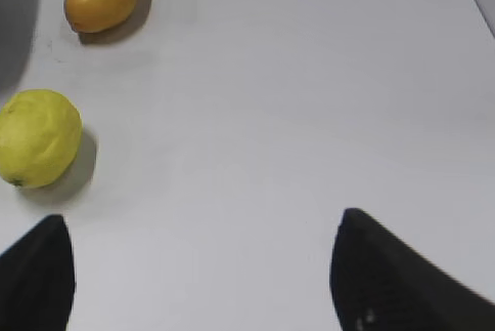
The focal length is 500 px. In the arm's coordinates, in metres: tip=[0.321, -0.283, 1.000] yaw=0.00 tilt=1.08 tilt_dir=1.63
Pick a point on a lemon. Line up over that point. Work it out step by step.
Lemon: pixel (37, 138)
Spot straight below the gripper: below the picture
Offset right in the picture ≈ -0.140 m
Offset up in the picture ≈ 0.184 m
Picture right, in the arm's axes = (cos(yaw), sin(yaw)) = (cos(0.00), sin(0.00)) = (1.000, 0.000)
Picture up, in the arm's axes = (-sin(yaw), cos(yaw)) = (0.000, 1.000)
Move = offset right × picture right + offset up × picture up = -0.140 × (1.000, 0.000) + 0.184 × (0.000, 1.000) = (-0.140, 0.184) m
Target = tip + move = (0.321, -0.283) + (-0.140, 0.184) = (0.181, -0.099) m
Distance to move = √((-0.140)² + 0.184²) = 0.231 m
Lined up before moving (within 0.02 m)? 0.231 ≥ 0.02, so no
